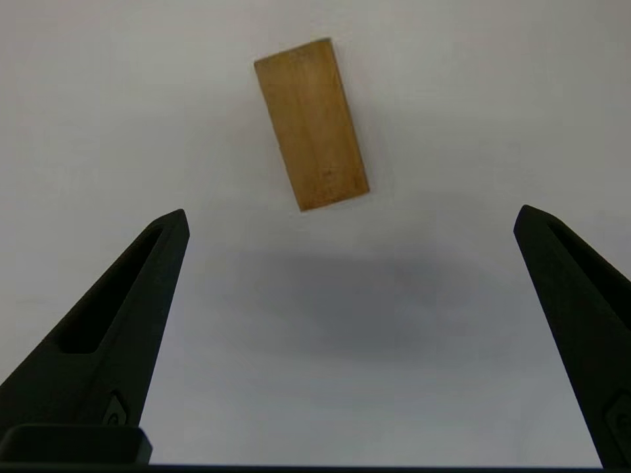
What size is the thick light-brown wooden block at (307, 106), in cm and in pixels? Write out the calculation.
True size ≈ 6.4 cm
Edge pixels: (291, 49), (336, 201)
Apparent size = √((336 − 291)² + (201 − 49)²) = 159 px
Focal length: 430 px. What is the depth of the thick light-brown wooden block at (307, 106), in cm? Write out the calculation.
Depth = focal length × true size ÷ apparent size = 430 × 6.4 ÷ 159 = 17.3 cm
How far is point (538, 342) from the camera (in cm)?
23.6
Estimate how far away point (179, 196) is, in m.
0.21
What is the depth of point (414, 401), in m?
0.24
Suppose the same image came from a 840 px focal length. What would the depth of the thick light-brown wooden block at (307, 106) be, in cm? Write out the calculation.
Depth = focal length × true size ÷ apparent size = 840 × 6.4 ÷ 159 = 33.8 cm
